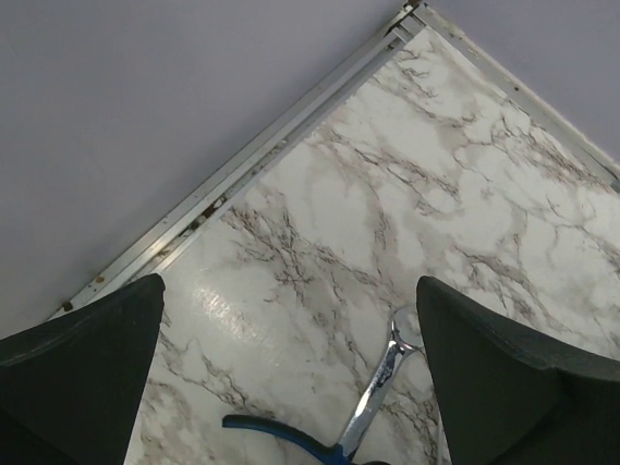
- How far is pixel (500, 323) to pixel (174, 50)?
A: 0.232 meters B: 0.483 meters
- A
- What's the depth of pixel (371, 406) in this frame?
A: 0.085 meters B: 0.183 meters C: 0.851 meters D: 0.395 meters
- D
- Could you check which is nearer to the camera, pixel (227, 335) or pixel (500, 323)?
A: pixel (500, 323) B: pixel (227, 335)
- A
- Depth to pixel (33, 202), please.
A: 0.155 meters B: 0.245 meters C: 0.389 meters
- B
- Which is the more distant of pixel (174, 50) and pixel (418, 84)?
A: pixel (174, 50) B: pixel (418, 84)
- B
